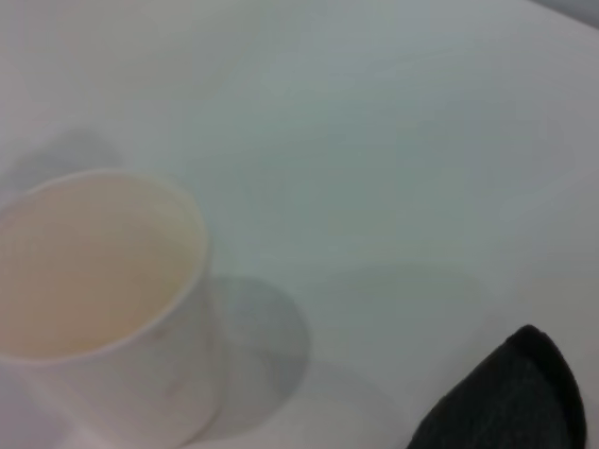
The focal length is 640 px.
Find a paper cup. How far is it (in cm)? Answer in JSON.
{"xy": [98, 357], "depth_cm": 17.2}
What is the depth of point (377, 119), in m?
0.36
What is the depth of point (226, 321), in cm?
27.7
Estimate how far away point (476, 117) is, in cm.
35.2
